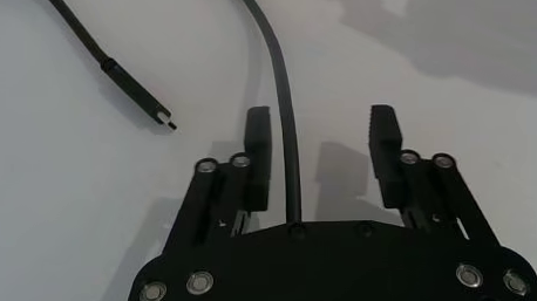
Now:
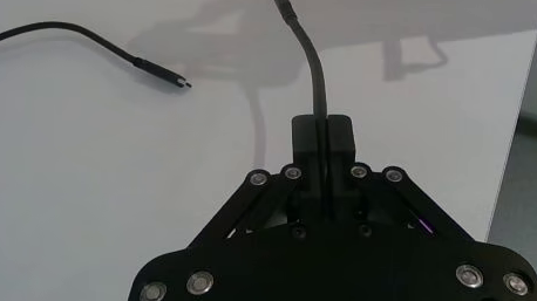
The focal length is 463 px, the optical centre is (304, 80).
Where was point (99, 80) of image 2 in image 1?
[46, 75]
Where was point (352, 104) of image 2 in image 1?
hidden
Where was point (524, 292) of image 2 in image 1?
on the gripper
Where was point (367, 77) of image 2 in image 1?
hidden
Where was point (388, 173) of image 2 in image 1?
on the gripper
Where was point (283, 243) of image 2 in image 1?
on the gripper
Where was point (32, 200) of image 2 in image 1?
out of view
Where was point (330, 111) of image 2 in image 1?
hidden
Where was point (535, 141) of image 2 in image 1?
out of view
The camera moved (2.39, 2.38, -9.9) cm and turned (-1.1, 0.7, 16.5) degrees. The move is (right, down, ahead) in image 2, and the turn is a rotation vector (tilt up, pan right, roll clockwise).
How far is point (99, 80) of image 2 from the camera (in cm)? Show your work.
Match in image 1: (46, 75)
Lens distortion: small
Without the rotation = (46, 75) rotated by (1.1, -0.7, -16.5) degrees = (47, 141)
Parallax in y = 141 - 80 = 61 px
Pixels from centre = 141 - 80 = 61 px
Depth = (focal length * move down - pixels from centre * move ahead) / parallax = (463 * 2.38 - 61 * (-9.9)) / 61 = (1101.94 - (-603.9)) / 61 = 1705.84 / 61 = 28.0 cm
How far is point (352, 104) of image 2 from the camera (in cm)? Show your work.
Match in image 1: hidden, so can't triangulate
Depth ~ 25.7 cm
